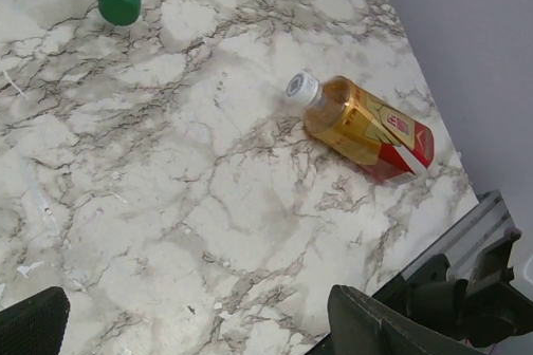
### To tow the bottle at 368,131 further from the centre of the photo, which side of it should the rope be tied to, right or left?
Right

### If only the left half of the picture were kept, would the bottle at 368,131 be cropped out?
Yes

